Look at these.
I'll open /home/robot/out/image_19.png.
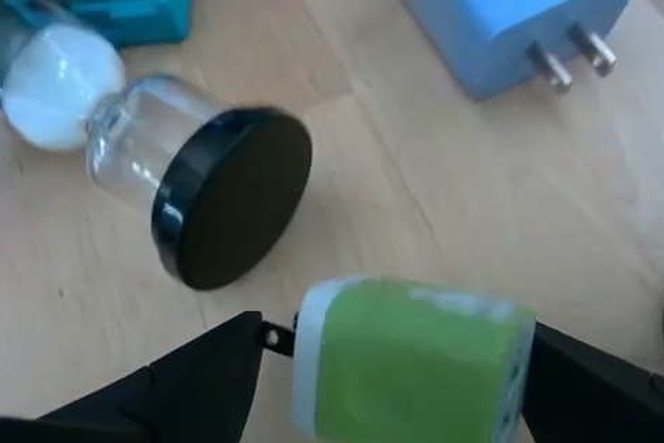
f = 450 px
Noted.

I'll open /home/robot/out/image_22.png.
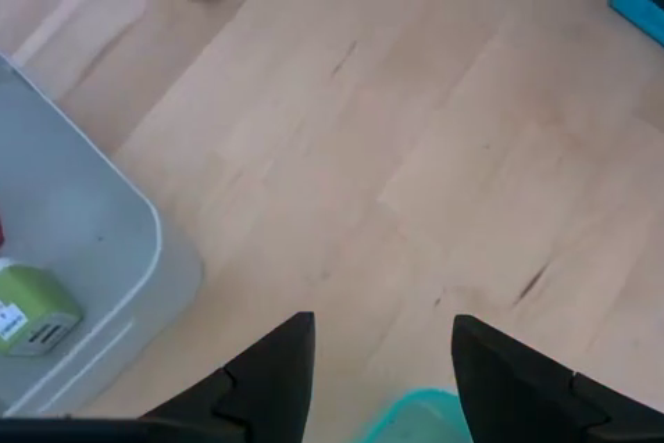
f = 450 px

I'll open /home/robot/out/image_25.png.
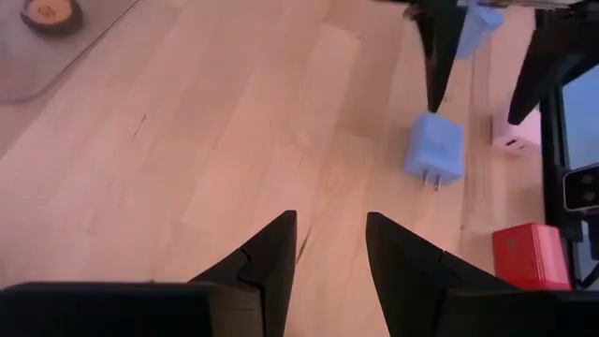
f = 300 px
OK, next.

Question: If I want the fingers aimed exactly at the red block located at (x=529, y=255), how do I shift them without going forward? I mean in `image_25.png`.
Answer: Roughly 0.171 m to the right and 0.089 m down.

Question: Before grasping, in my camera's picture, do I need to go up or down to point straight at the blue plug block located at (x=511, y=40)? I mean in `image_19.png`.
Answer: In the picture, up.

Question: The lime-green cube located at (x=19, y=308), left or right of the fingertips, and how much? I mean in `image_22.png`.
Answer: Just about 0.161 m to the left.

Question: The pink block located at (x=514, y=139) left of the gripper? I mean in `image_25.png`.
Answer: nope

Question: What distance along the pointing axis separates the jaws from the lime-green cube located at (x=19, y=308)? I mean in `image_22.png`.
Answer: 0.090 m along the approach axis.

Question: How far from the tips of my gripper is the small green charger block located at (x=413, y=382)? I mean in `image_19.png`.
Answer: I'd put it at 0.035 m.

